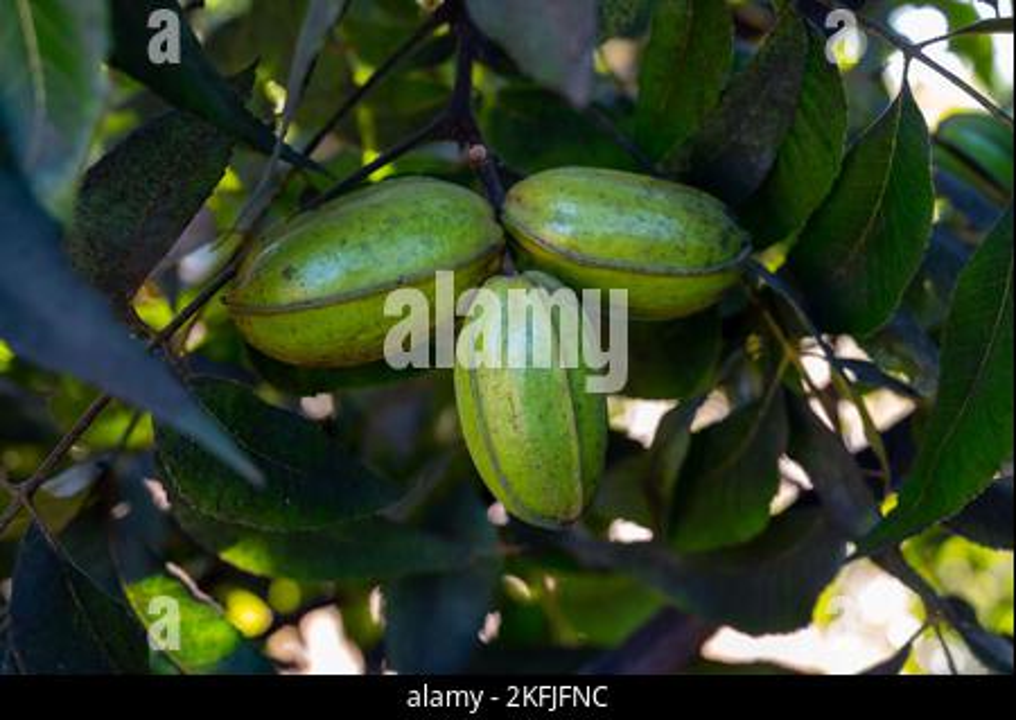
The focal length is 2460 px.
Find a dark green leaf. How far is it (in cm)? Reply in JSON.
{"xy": [328, 549], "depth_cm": 52.0}
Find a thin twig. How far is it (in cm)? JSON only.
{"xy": [378, 77], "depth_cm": 50.3}
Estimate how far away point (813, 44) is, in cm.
45.9
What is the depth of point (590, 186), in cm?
44.7
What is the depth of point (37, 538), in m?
0.465
